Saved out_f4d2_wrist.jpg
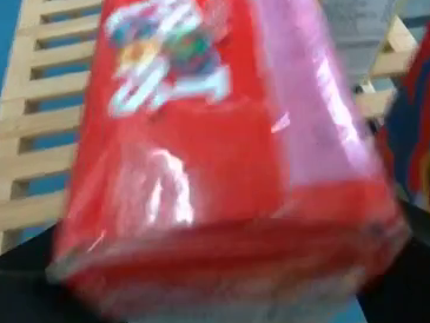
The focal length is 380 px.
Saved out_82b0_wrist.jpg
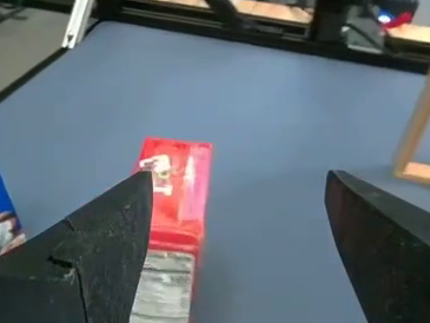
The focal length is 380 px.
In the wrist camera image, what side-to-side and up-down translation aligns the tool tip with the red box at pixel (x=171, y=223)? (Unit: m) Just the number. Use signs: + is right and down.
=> -0.030, 0.053
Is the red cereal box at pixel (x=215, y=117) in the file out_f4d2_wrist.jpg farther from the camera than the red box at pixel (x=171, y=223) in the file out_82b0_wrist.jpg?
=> no
